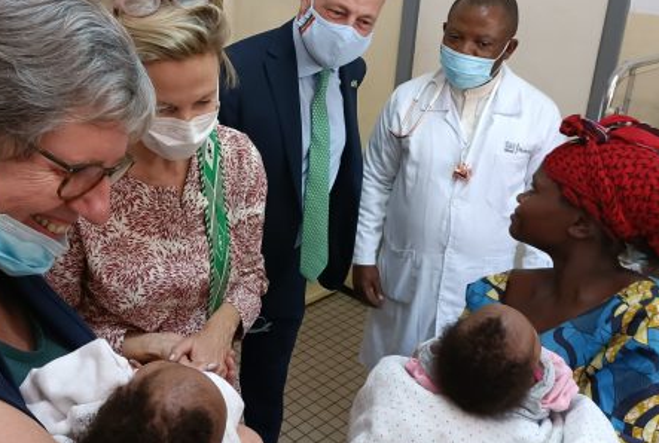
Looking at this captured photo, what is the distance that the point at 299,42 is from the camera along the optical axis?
1.98 metres

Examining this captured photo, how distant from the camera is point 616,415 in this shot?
1.10 metres

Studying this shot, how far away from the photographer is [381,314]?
220cm

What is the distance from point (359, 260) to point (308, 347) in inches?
43.8

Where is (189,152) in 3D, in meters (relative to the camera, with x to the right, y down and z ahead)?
(-0.28, -0.14, 1.29)

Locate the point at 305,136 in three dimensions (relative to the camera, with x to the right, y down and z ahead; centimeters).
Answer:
(-7, -27, 201)

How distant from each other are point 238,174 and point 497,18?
989mm

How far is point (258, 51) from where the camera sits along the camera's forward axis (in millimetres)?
1926

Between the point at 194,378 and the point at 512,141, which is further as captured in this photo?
the point at 512,141

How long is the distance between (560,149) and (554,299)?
31 centimetres

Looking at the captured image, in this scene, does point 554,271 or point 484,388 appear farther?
point 554,271

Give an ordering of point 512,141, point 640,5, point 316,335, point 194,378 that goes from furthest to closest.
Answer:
point 316,335
point 640,5
point 512,141
point 194,378

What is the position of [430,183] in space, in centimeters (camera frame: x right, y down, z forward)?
(32, -12, 202)

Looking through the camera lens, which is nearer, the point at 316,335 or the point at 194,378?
the point at 194,378

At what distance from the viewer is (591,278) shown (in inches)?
49.6

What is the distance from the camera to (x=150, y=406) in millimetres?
810

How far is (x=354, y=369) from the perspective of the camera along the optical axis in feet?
9.79

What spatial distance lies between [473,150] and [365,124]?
4.67 ft

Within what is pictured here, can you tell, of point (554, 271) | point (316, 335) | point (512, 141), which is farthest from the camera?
point (316, 335)

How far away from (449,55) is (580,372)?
1098 mm

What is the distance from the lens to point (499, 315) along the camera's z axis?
1.08m

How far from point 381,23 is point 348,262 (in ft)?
4.58

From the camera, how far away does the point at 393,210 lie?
2.15 meters
